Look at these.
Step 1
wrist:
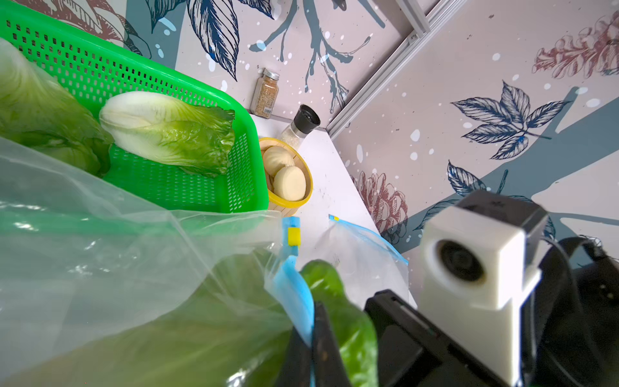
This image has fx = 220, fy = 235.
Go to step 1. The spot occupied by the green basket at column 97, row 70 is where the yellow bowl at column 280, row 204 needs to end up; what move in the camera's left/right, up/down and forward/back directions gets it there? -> 25.1 centimeters to the left, 18.9 centimeters up, 10.7 centimeters back
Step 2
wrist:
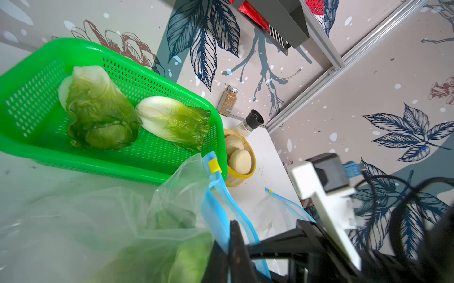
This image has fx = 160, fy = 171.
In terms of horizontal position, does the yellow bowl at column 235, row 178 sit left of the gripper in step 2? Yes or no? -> no
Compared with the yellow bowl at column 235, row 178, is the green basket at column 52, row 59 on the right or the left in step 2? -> left
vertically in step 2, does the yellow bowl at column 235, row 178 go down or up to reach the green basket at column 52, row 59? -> up
